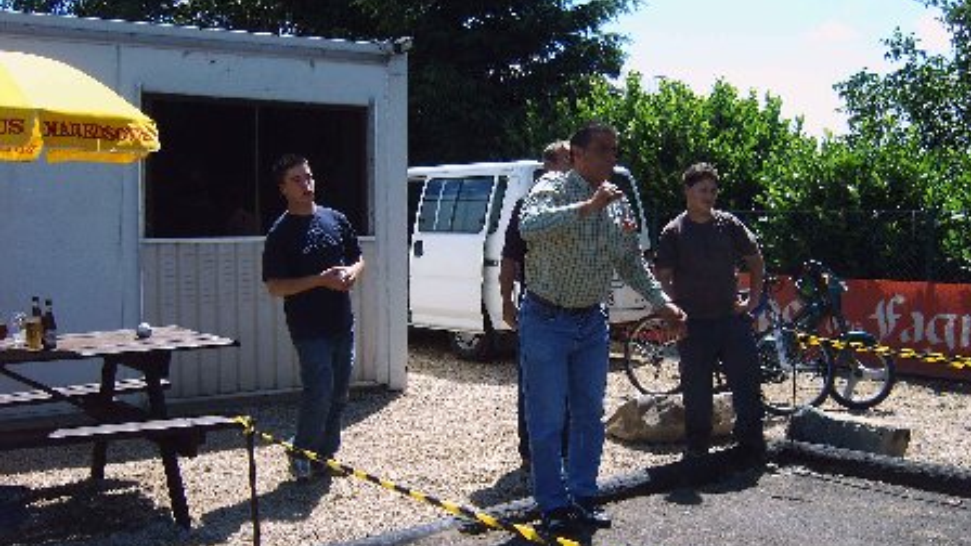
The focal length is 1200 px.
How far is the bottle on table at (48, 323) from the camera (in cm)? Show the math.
Edges: (47, 297), (50, 349)
True size ≈ 27.8 cm
Apparent size = sqrt((50 - 47)^2 + (349 - 297)^2) = 52 px
Depth = focal length * true size / apparent size = 1200 * 27.8 / 52 = 641.5 cm
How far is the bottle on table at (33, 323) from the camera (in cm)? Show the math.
Edges: (32, 296), (35, 350)
True size ≈ 27.8 cm
Apparent size = sqrt((35 - 32)^2 + (350 - 296)^2) = 54 px
Depth = focal length * true size / apparent size = 1200 * 27.8 / 54 = 617.8 cm
